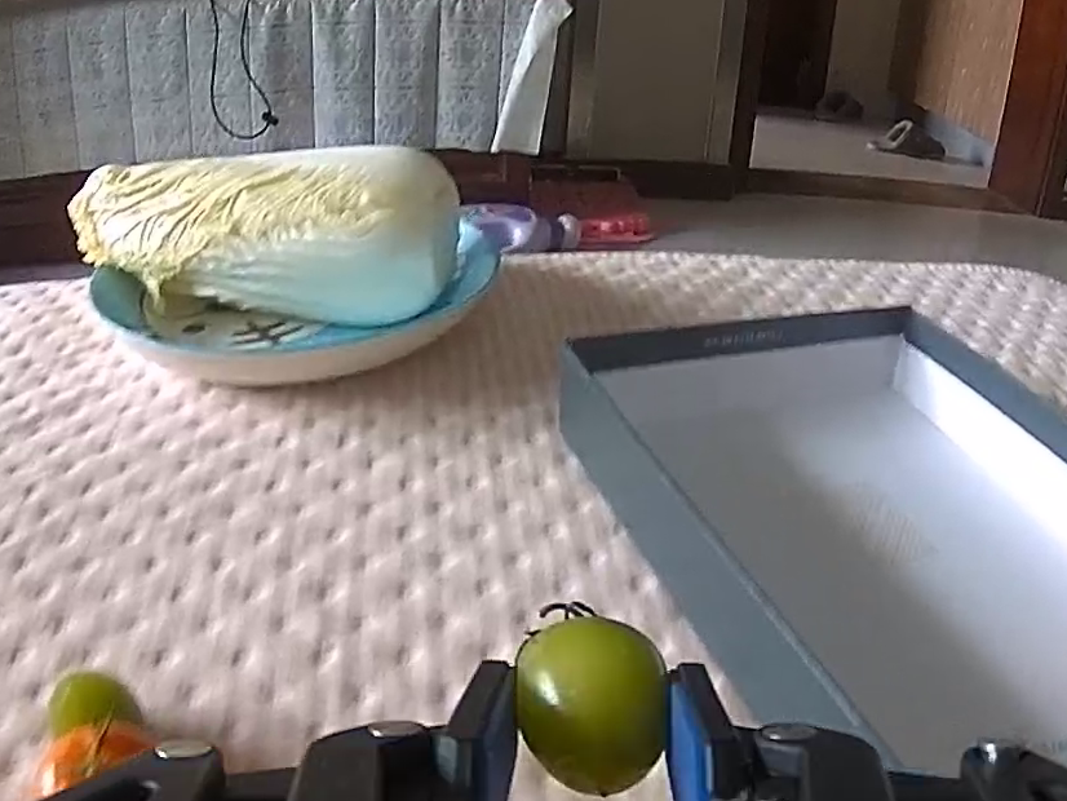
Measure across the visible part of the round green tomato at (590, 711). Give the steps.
Physical size ≈ 2.7 cm
Endpoints: (590, 616), (590, 793)
Size in pixels = 793 − 616 = 177 px
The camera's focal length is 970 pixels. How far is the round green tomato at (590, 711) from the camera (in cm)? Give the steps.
Distance from the camera = focal length × physical size ÷ size in pixels = 970 × 2.7 ÷ 177 = 14.8 cm
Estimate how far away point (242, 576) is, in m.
0.30
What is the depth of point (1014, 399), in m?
0.37
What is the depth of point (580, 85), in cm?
205.4
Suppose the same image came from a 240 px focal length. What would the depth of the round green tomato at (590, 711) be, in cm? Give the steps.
Distance from the camera = focal length × physical size ÷ size in pixels = 240 × 2.7 ÷ 177 = 3.7 cm
